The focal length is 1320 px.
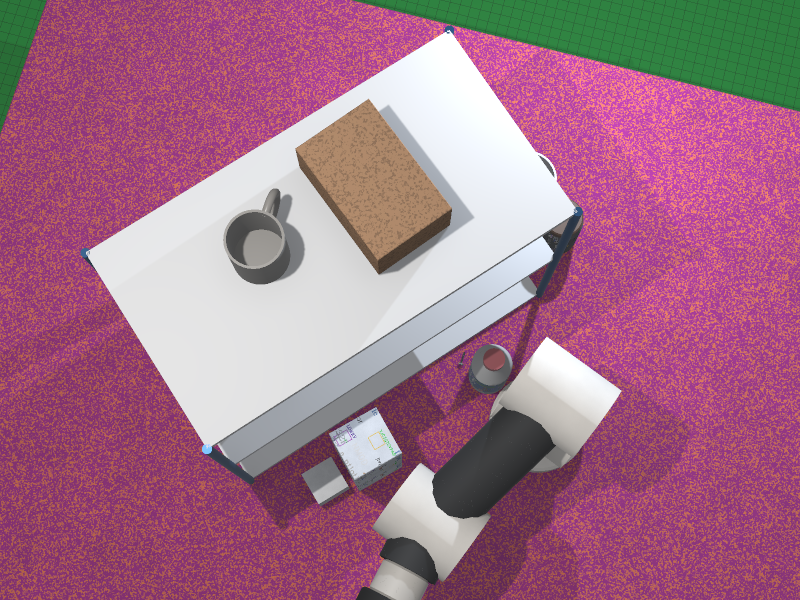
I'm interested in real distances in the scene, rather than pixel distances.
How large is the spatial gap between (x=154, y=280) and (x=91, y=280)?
488 millimetres

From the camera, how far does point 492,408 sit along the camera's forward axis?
6.239 ft

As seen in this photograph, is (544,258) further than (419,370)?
No

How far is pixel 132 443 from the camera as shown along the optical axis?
1.923m

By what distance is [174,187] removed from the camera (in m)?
2.005

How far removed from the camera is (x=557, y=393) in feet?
5.358

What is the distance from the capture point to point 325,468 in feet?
6.124

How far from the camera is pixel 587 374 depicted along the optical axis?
165.2cm

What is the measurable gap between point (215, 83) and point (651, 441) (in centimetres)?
85.4

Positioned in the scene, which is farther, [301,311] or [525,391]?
[525,391]

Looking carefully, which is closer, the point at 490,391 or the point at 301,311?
the point at 301,311

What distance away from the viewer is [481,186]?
1544 mm

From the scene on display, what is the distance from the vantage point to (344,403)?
1924mm

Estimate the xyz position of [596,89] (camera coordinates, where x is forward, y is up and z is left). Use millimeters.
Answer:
(2039, 325, -303)

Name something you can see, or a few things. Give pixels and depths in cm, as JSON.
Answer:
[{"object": "box", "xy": [367, 449], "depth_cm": 171.8}, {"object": "mug", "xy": [258, 243], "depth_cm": 152.5}]

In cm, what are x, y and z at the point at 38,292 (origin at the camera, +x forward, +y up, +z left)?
(197.1, 1.1, 53.9)

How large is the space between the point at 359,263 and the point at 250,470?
50.5cm

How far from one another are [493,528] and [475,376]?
0.226 metres
